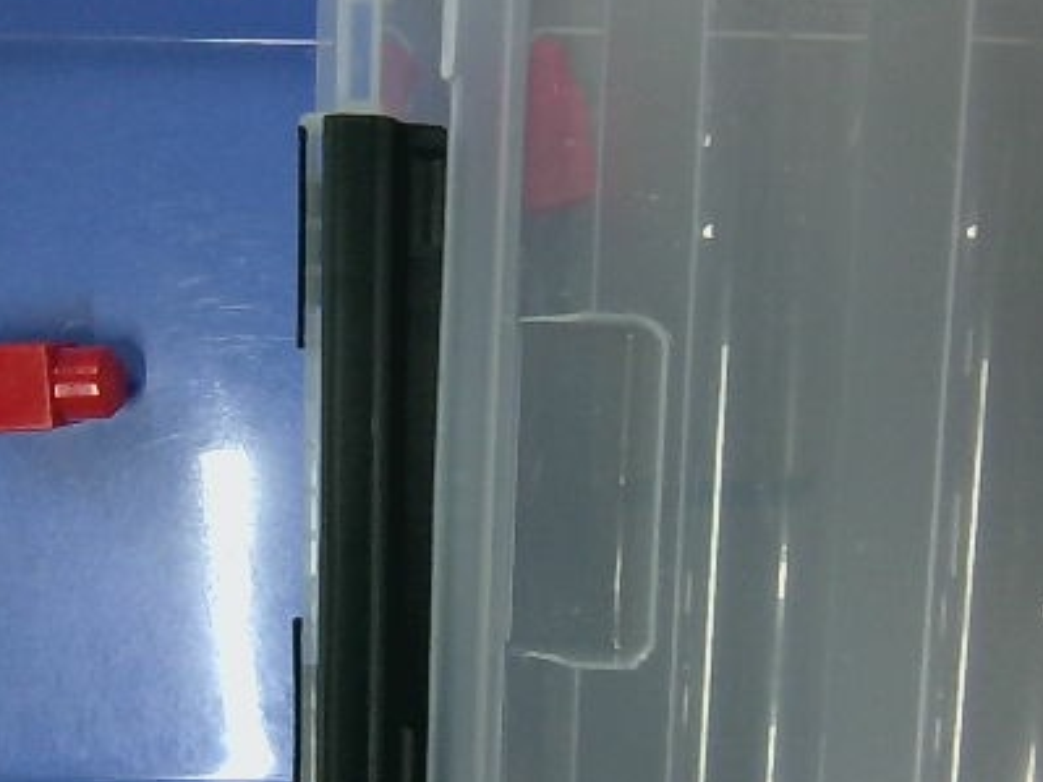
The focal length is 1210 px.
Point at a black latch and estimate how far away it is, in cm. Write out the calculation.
Pixel: (382, 166)
Opposite edges: (320, 486), (432, 490)
Span in the image = √((432 − 320)² + (490 − 486)²) = 112 px
True span ≈ 2.7 cm
Distance = focal length × true span ÷ span in the image = 1210 × 2.7 ÷ 112 = 29.2 cm
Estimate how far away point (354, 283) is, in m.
0.28
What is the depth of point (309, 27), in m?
0.44
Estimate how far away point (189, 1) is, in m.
0.43
